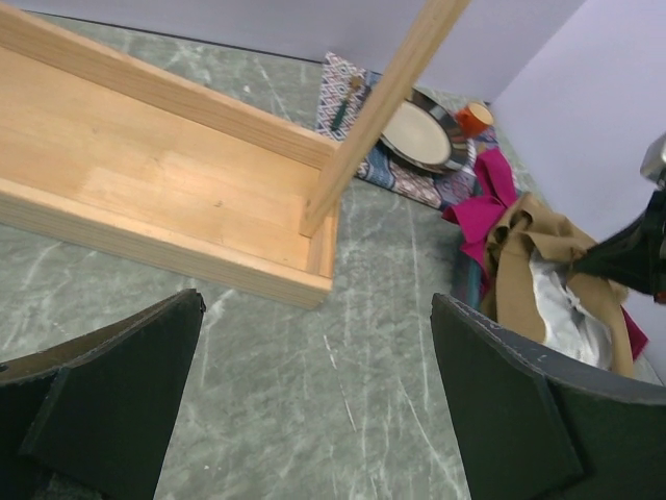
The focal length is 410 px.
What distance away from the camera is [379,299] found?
52.4 centimetres

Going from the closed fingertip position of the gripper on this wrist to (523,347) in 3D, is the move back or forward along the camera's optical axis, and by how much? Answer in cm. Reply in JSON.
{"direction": "back", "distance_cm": 5.5}

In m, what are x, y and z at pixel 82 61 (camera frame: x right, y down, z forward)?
(-0.298, -0.228, 0.482)

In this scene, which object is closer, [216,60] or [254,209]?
[254,209]

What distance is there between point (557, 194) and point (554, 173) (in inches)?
1.81

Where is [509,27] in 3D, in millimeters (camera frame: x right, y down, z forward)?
(358, -453, 811)

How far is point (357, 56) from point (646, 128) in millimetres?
548

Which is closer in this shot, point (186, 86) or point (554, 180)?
point (186, 86)

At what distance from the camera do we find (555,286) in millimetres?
470

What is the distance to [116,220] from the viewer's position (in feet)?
1.229

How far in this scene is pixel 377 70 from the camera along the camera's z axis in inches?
32.96

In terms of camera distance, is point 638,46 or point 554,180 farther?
point 554,180

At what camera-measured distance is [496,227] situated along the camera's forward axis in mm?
518

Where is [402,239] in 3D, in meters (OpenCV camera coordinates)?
(0.104, -0.020, 0.600)

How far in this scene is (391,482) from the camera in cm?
41.0

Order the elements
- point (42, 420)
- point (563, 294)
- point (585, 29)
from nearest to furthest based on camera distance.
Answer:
point (42, 420), point (563, 294), point (585, 29)

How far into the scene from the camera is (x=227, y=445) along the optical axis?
14.42 inches

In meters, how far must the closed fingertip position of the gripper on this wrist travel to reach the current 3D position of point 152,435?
0.067

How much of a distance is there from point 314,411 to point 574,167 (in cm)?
75.4

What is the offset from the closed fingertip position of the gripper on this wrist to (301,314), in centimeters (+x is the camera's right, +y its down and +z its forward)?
(-2.9, 5.2, 31.7)

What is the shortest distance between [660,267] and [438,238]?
30.0 centimetres

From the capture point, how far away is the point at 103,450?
0.285ft

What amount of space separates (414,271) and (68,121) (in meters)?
0.469

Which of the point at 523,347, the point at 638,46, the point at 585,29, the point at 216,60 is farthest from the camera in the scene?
the point at 585,29

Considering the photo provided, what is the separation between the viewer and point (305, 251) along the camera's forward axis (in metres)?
0.507

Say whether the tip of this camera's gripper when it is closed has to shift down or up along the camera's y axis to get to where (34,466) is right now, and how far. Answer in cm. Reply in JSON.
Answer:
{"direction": "down", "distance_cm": 1.9}

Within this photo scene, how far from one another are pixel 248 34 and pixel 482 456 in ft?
2.442
